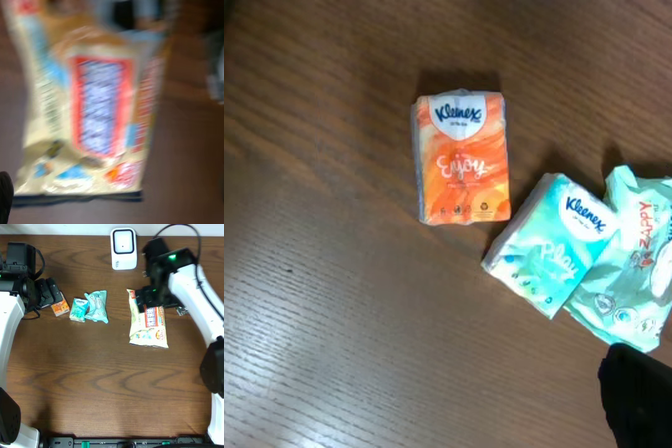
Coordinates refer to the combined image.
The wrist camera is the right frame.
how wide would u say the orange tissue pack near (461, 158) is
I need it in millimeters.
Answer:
About 54 mm, judging by the image.
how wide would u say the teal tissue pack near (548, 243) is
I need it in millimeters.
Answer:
About 73 mm, judging by the image.
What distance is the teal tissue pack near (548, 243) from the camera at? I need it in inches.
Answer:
It's about 9.4 in away.
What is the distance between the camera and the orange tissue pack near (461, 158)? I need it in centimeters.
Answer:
Roughly 23.1 cm.
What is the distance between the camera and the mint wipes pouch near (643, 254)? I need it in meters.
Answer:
About 0.243 m.
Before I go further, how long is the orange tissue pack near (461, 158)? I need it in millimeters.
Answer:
close to 77 mm
